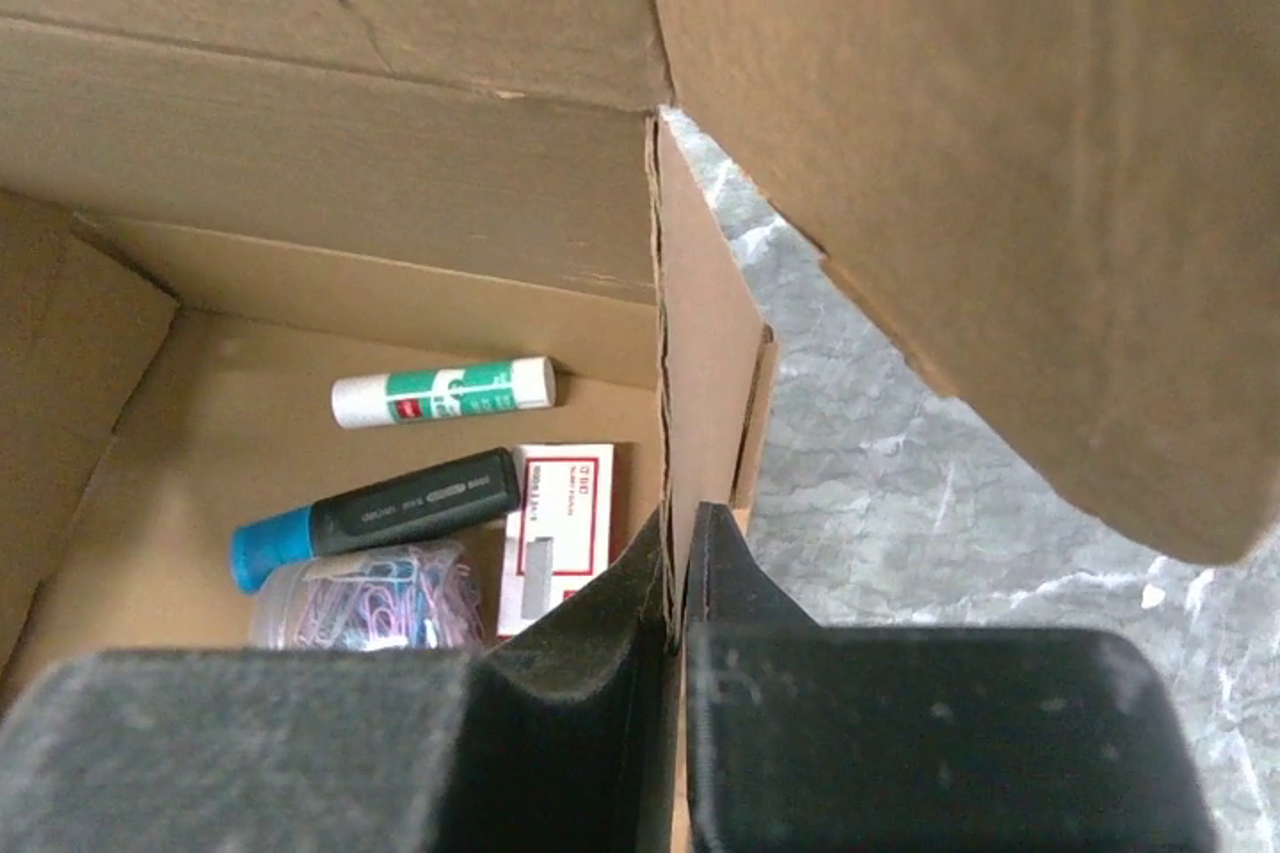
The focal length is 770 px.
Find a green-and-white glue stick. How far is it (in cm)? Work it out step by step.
Pixel: (425, 395)
Opposite edges: (333, 405), (554, 381)
Apparent size = √((554 - 333)² + (405 - 381)²) = 222 px
Actual size ≈ 8.5 cm
Distance = focal length × actual size / apparent size = 770 × 8.5 / 222 = 29.5 cm
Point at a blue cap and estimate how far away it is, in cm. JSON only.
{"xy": [274, 542], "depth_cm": 27.2}
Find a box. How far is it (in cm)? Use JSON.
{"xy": [379, 185], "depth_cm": 18.2}
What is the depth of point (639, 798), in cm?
6.7
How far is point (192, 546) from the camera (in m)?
0.29
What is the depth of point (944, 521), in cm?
28.8
